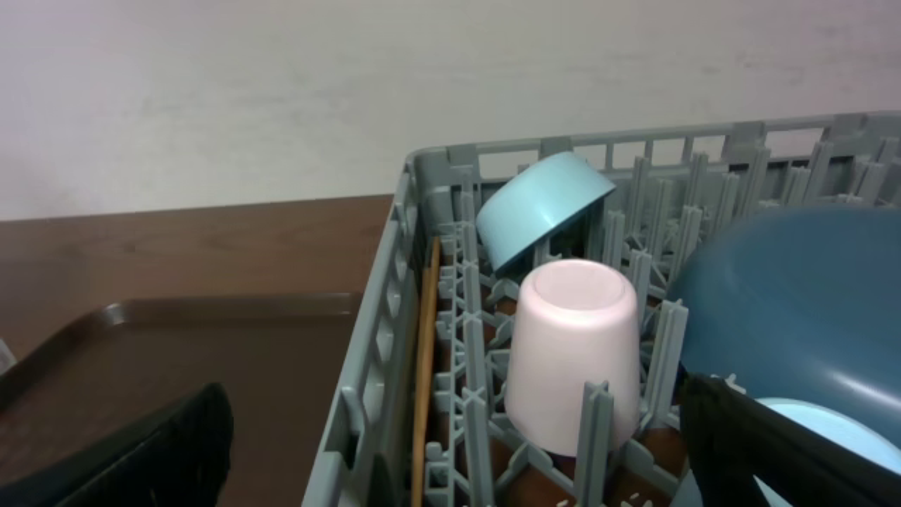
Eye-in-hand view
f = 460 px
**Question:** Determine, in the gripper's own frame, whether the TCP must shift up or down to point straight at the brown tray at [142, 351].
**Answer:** In the tool frame, the vertical direction toward the brown tray at [142, 351] is down.

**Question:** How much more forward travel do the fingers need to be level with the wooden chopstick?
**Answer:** Depth-wise, along the approach, the wooden chopstick lies in front of the fingers by 11.4 inches.

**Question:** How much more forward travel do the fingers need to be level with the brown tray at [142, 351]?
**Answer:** Depth-wise, along the approach, the brown tray lies in front of the fingers by 9.5 inches.

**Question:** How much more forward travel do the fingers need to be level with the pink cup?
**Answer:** Depth-wise, along the approach, the pink cup lies in front of the fingers by 4.1 inches.

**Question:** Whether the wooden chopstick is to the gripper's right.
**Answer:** no

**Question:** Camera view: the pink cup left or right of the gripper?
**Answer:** In the photo, the pink cup is found to the right of the gripper.

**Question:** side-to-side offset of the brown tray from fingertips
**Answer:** The off-center distance of the brown tray from the gripper centerline is 10.2 inches left.

